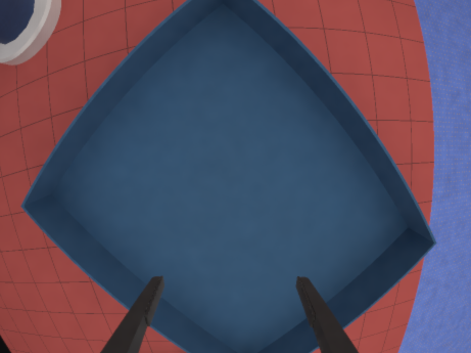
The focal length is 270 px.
> Lateral offset direction of the surface at [161, 68] relative to the TCP: left or right?
left
> Report the distance the tray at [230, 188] lies ahead of the fingertips along the gripper's heading.
101 mm
> Does aligning the hand with the surface at [370, 94] involve moving right?
yes
> If we only count the gripper's forward direction, how far is the surface at [161, 68] from the fingertips?
104 mm
> tcp to the surface at [370, 94] along the approach axis, how far
111 mm
